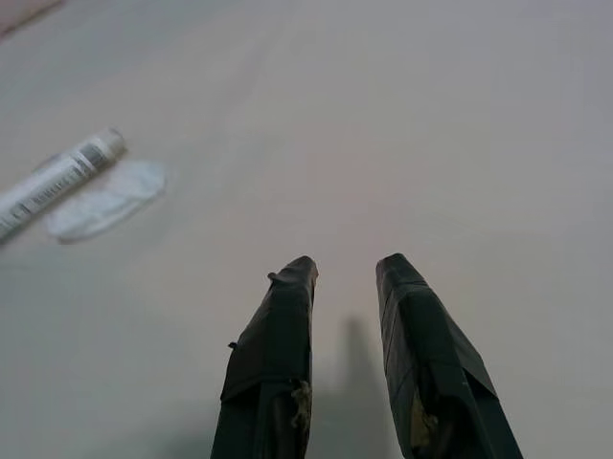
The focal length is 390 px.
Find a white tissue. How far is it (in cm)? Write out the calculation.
Pixel: (137, 182)
Endpoints: (55, 238), (159, 164)
Apparent size = sqrt((159 - 55)^2 + (238 - 164)^2) = 128 px
Actual size: about 7.0 cm
Distance from the camera = focal length * actual size / apparent size = 390 * 7.0 / 128 = 21.3 cm
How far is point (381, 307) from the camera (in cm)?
9.7
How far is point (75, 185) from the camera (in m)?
0.239
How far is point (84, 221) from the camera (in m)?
0.221
